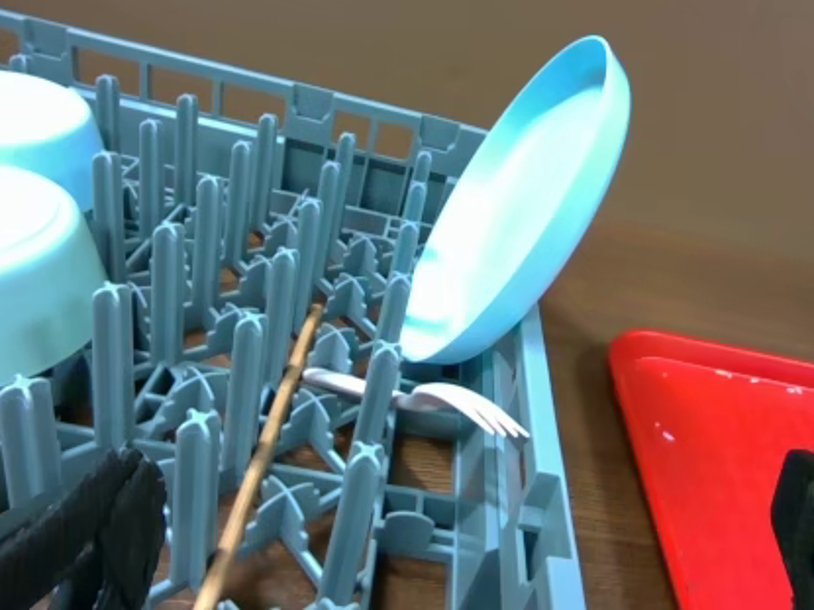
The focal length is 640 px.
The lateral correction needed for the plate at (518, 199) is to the right.
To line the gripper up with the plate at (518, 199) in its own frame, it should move 3 centimetres right and 5 centimetres down.
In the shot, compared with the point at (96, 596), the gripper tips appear higher.
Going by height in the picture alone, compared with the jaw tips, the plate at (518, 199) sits higher.
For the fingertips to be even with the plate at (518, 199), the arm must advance 26 centimetres.
